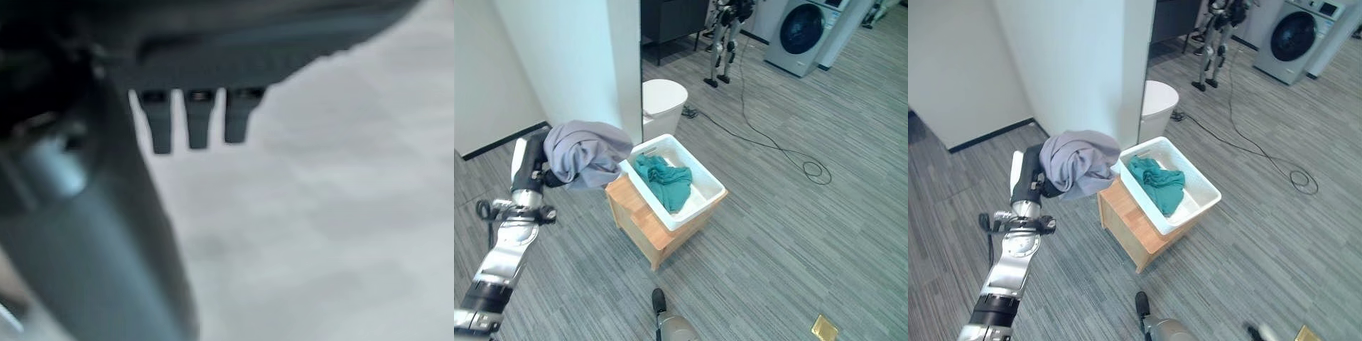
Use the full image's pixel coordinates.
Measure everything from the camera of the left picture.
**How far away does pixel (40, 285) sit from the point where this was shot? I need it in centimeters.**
6.4 centimeters from the camera.

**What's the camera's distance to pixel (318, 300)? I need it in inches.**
Around 25.0 inches.

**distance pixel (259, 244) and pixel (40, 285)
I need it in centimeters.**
~60.2 centimeters

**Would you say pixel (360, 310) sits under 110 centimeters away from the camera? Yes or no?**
Yes

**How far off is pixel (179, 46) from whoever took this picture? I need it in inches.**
I'd say 2.4 inches.

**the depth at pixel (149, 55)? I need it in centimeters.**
It's about 6.3 centimeters away.

